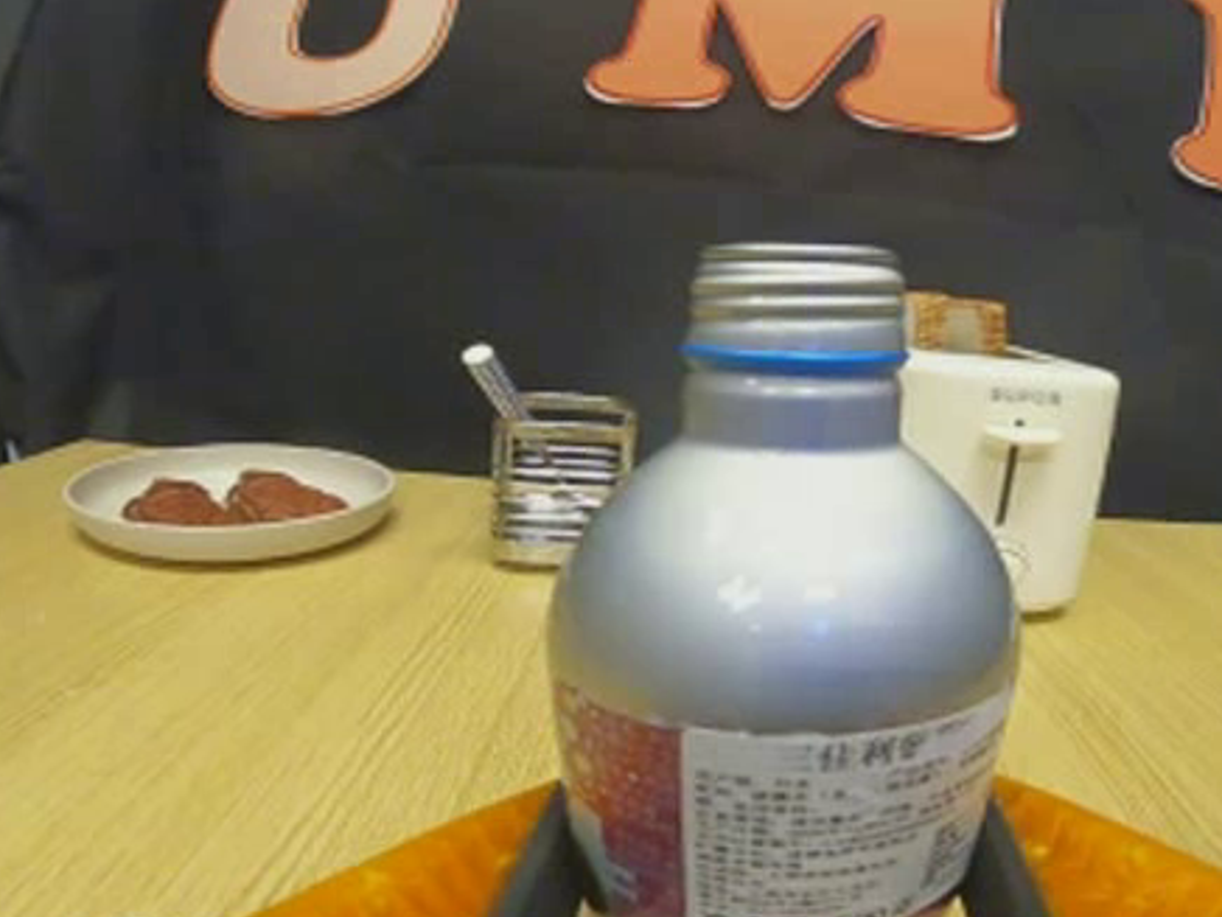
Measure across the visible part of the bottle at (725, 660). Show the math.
Actual size: about 5.9 cm
Edges: (550, 660), (1015, 660)
Size in pixels = 1015 - 550 = 465 px
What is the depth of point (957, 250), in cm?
71.7
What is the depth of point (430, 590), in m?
0.437
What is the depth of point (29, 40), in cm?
67.7
